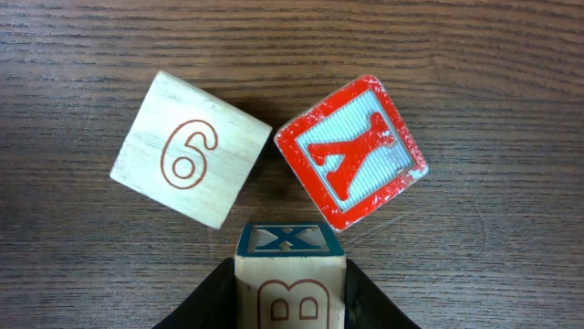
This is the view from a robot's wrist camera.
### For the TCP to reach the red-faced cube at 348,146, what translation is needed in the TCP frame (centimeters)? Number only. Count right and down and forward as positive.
[1.5, -4.4, -0.3]

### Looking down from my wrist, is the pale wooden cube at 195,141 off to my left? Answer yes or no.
yes

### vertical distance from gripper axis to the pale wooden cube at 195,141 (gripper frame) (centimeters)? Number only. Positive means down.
-4.6

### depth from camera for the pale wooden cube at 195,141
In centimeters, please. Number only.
7.2

